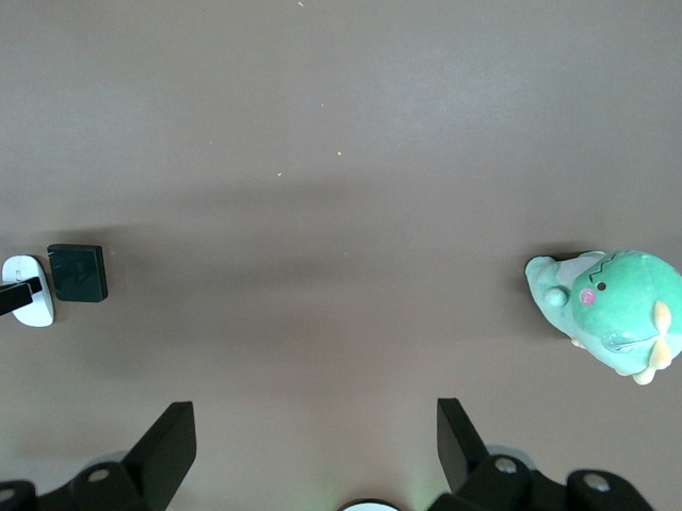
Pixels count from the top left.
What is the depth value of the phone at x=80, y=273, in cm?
58.6 cm.

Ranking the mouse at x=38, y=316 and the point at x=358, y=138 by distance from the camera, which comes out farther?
The mouse at x=38, y=316.

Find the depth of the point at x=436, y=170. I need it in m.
0.522 m.

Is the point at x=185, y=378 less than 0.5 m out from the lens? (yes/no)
No.

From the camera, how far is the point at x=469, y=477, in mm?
107 mm.

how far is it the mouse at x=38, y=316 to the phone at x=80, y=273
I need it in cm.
11.2 cm.

